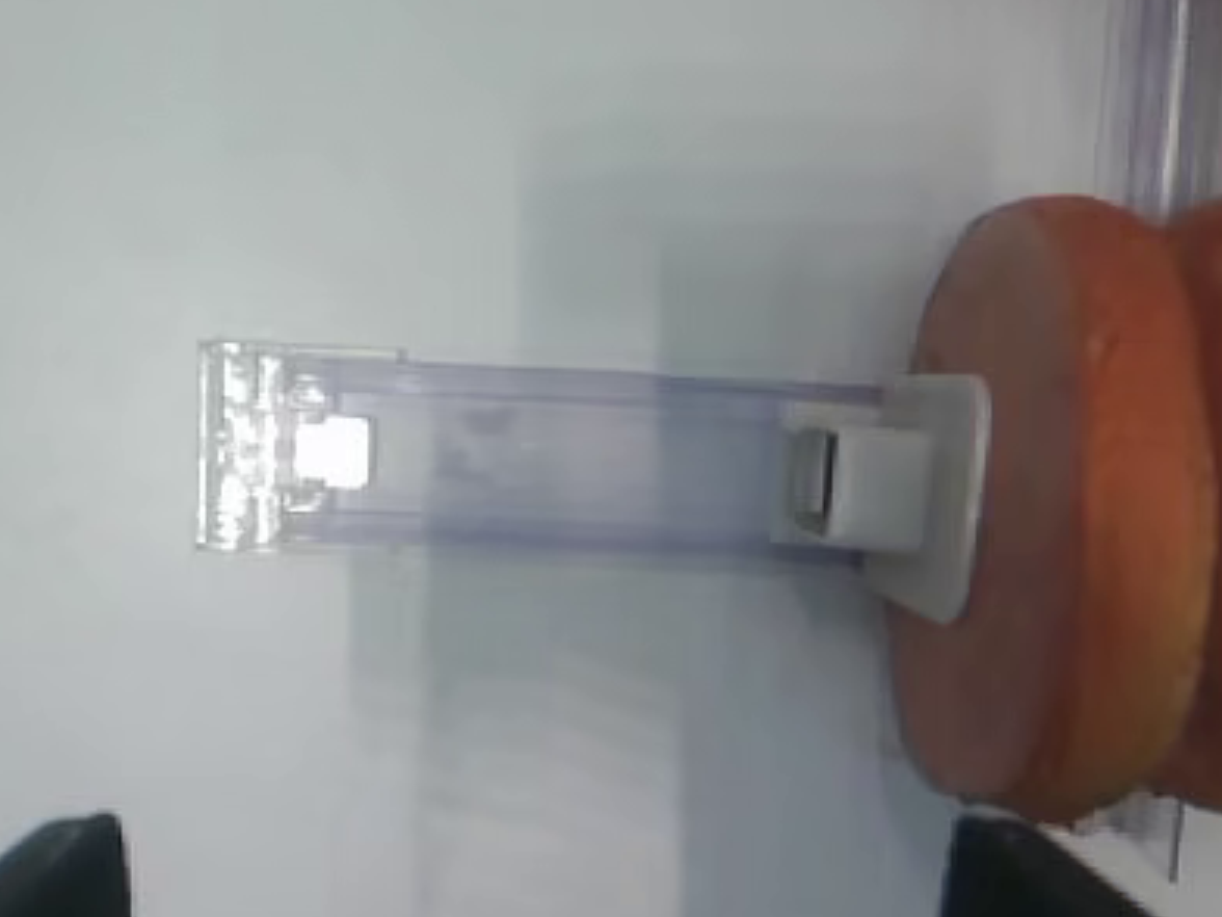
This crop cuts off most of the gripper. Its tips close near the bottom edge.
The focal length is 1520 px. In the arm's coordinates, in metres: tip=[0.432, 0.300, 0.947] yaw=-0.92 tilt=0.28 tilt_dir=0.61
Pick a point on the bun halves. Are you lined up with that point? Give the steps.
Bun halves: pixel (1207, 547)
Going straight down, the gripper lands at: (510, 588)
Offset right in the image ≈ 0.086 m
Offset up in the image ≈ 0.017 m
Image right, in the arm's axes = (cos(yaw), sin(yaw)) = (cos(-0.92), sin(-0.92)) = (0.606, -0.796)
Image up, in the arm's axes = (-sin(yaw), cos(yaw)) = (0.796, 0.606)
Move = offset right · image right + offset up · image up = 0.086 · (0.606, -0.796) + 0.017 · (0.796, 0.606) = (0.066, -0.058) m
New position = tip + move = (0.432, 0.300) + (0.066, -0.058) = (0.498, 0.242) m
Length of the move = √(0.066² + (-0.058)²) = 0.088 m
Lined up (within 0.02 m)? 0.088 ≥ 0.02, so no
